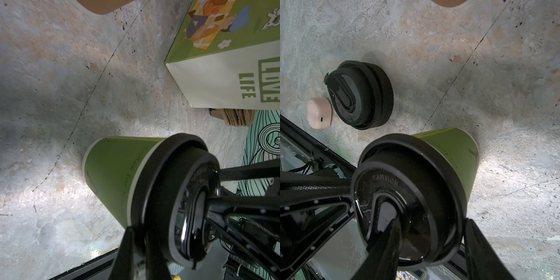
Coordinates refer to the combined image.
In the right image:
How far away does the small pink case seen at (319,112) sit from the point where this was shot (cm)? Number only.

28.7

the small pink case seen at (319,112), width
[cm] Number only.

4.6

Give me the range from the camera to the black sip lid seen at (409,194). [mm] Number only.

88

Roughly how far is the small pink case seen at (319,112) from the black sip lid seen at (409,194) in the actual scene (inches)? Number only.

11.3

